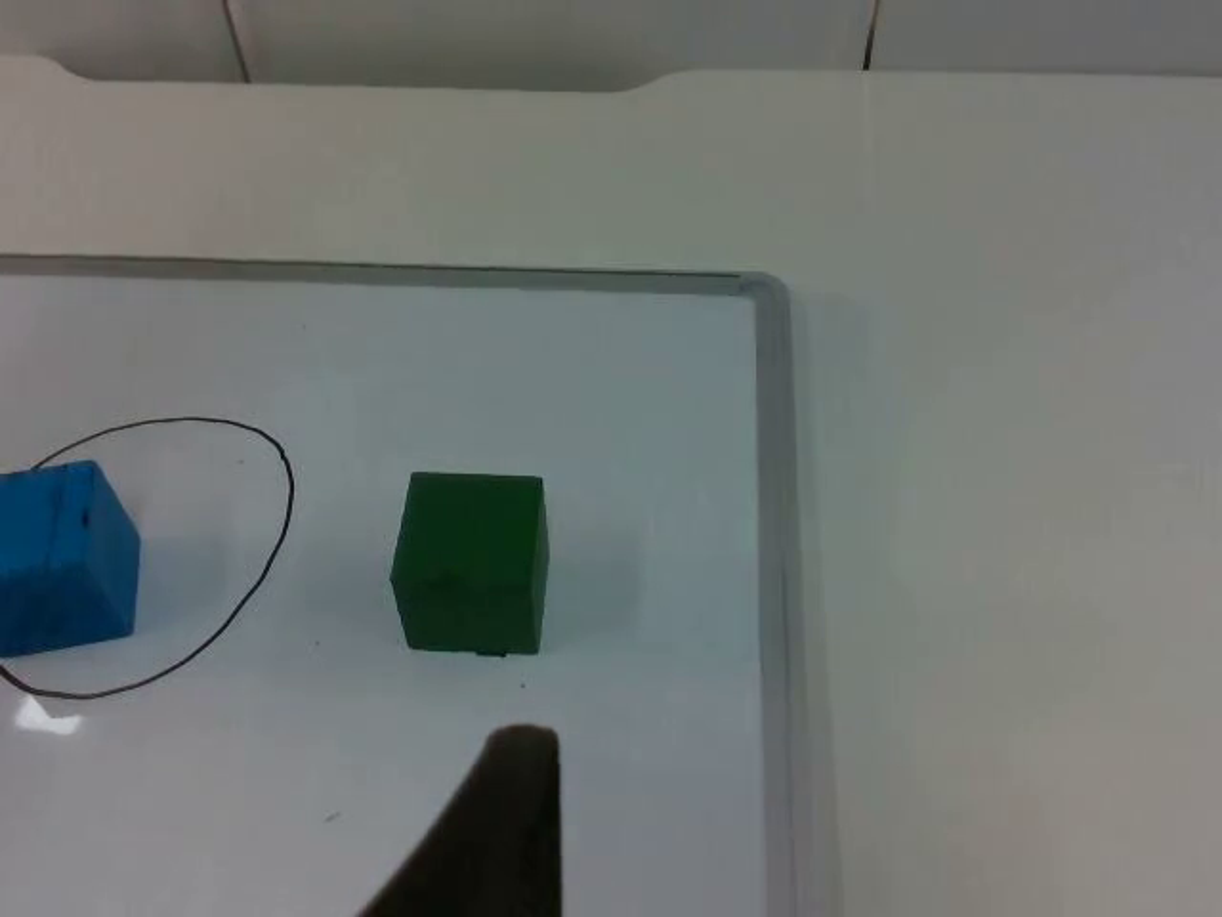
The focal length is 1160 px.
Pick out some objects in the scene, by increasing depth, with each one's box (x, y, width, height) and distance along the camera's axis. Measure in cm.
- green cube: [391, 472, 157, 183], 40.4 cm
- whiteboard: [0, 262, 806, 655], 41.1 cm
- blue cube: [0, 460, 139, 197], 41.3 cm

